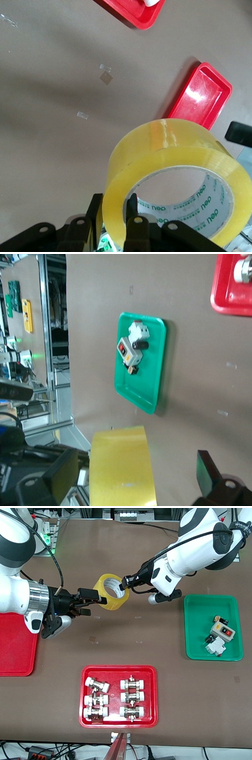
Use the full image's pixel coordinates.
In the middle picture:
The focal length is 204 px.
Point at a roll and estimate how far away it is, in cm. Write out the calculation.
Location: (121, 467)
Opposite edges: (89, 466), (151, 466)
Size in pixels = 151 - 89 = 62 px
True size ≈ 5.3 cm
Distance from the camera = focal length · true size / size in pixels = 204 · 5.3 / 62 = 17.4 cm
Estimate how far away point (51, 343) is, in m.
1.91
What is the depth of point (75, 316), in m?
1.22
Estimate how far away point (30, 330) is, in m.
2.21
